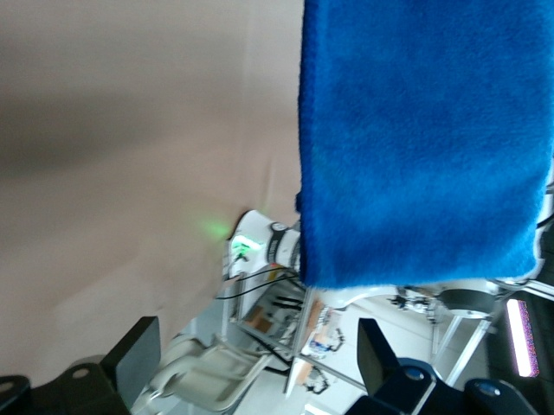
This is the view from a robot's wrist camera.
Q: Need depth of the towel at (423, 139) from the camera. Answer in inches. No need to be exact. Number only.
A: 6
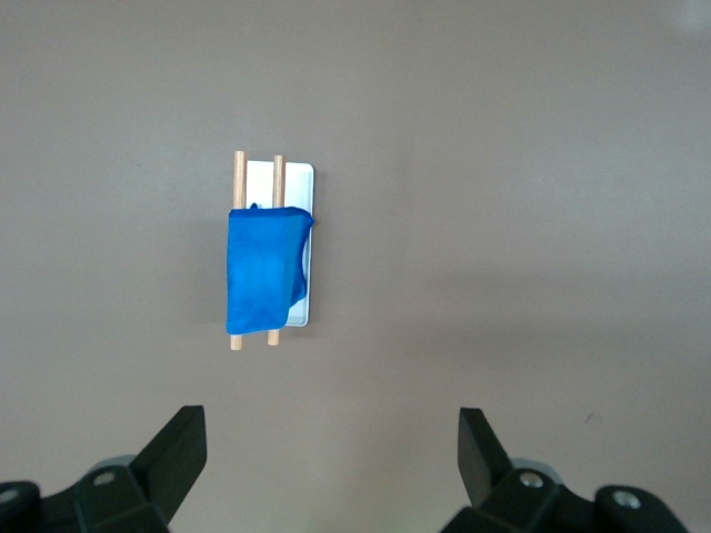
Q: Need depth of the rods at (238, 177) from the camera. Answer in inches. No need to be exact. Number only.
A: 20
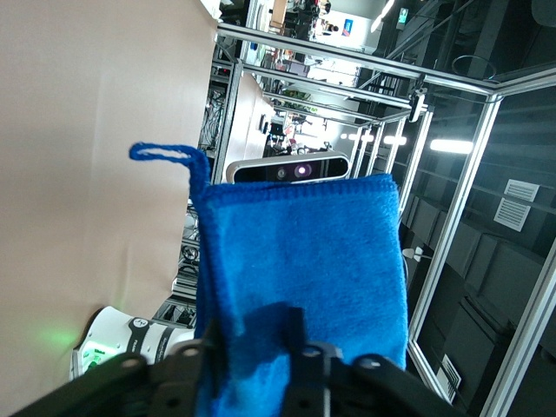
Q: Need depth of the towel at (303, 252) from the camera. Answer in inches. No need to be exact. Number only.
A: 6
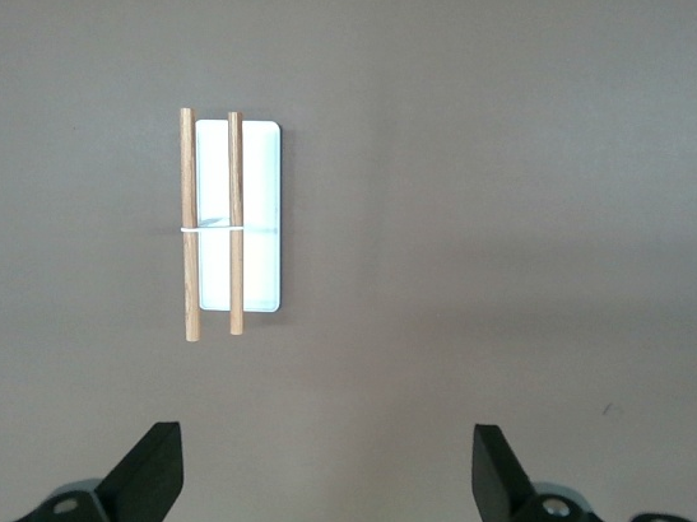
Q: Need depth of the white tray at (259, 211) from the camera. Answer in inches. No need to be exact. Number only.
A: 25
